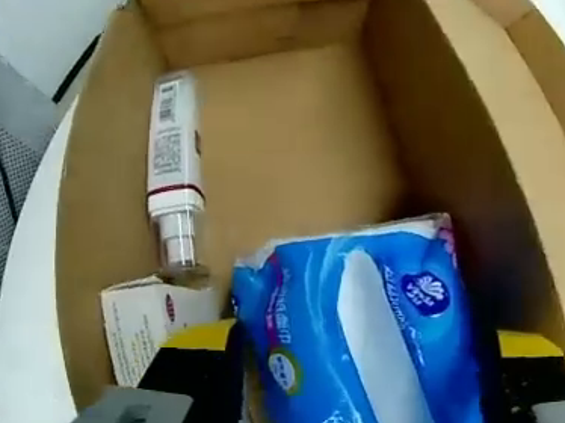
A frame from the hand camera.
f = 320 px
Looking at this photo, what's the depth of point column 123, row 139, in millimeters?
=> Maybe 142 mm.
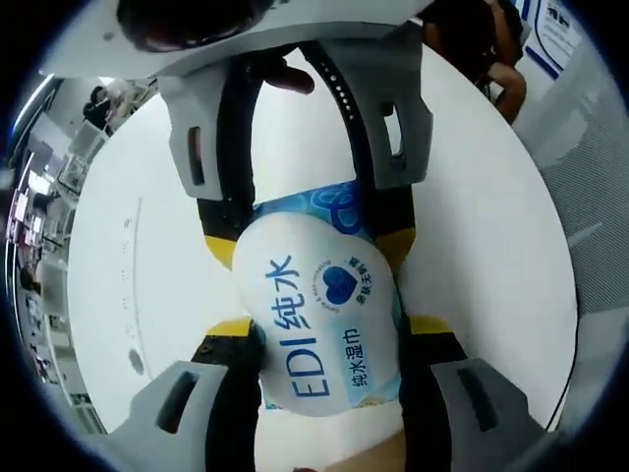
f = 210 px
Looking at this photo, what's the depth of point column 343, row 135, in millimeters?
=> Maybe 201 mm.
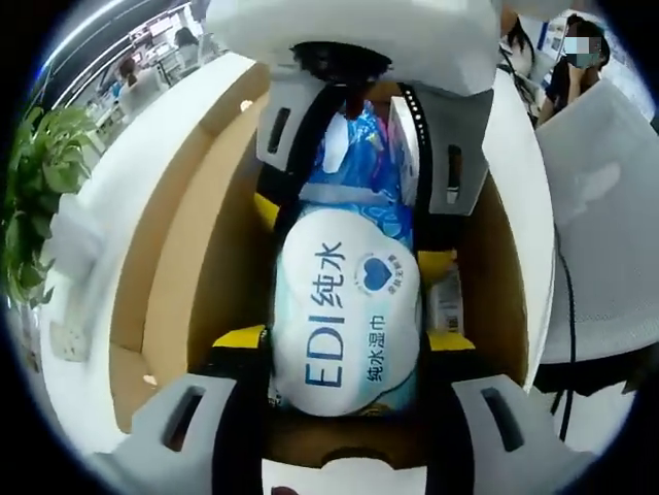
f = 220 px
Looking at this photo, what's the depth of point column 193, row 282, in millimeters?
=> Maybe 88 mm.
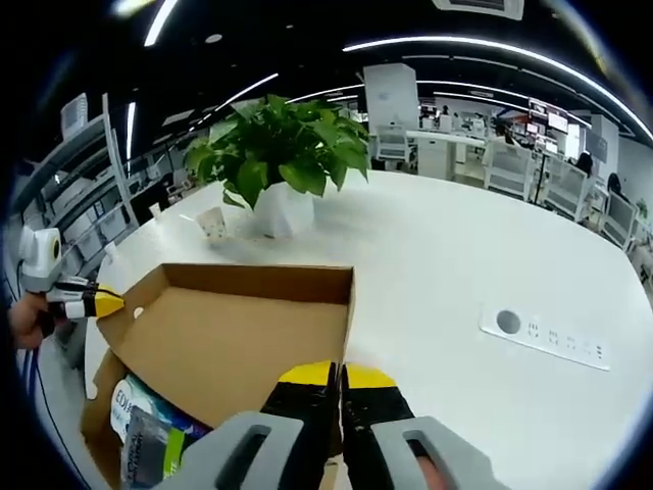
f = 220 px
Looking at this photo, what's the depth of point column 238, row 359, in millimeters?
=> Maybe 167 mm.
